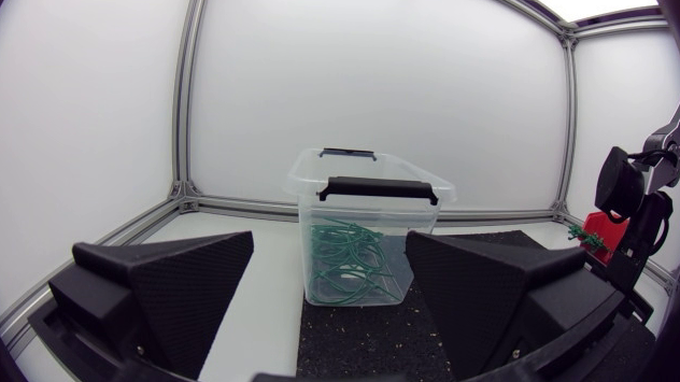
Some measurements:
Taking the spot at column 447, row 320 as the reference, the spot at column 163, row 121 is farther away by 40.0 cm.
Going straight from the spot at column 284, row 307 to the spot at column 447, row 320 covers 28.5 cm.
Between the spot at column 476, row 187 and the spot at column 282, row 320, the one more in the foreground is the spot at column 282, row 320.
